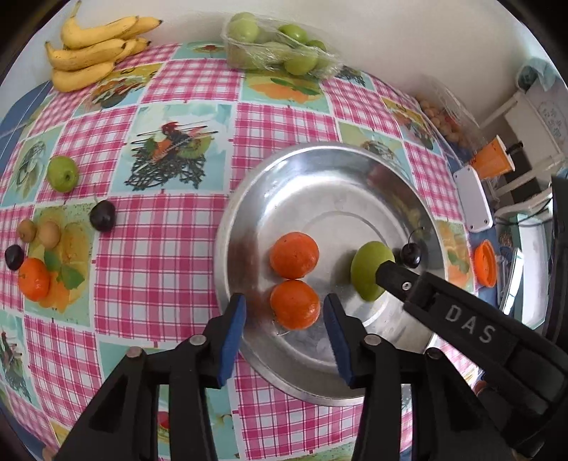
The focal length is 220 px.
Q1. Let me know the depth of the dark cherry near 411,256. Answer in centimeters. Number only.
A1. 20

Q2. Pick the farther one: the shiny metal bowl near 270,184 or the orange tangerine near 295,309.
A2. shiny metal bowl

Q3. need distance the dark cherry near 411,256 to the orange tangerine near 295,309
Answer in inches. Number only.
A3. 6

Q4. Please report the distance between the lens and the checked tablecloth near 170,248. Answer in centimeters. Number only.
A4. 16

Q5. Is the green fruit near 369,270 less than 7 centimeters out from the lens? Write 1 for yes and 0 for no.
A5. 0

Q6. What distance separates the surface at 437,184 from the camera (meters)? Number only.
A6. 0.28

